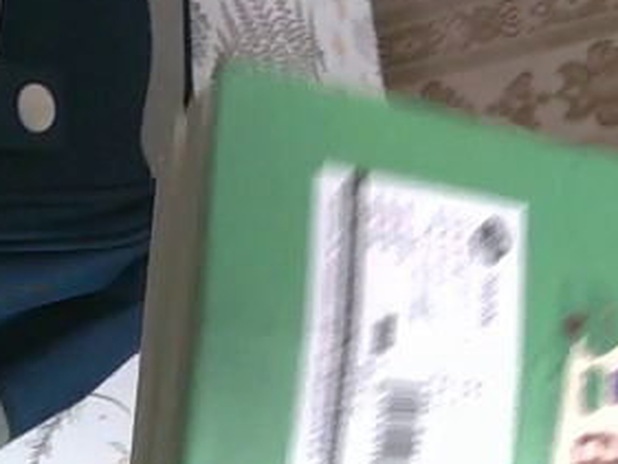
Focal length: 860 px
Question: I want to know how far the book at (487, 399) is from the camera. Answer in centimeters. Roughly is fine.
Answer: About 14 centimeters from the camera.

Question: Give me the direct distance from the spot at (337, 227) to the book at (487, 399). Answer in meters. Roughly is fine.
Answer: About 0.04 meters apart.

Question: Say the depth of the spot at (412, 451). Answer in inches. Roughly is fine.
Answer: Roughly 5 inches from the viewpoint.

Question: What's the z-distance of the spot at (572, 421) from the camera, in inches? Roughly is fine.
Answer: 6 inches from the camera.

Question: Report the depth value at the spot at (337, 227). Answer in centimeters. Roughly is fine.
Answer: Approximately 13 centimeters.

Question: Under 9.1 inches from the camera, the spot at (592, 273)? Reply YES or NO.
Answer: YES.

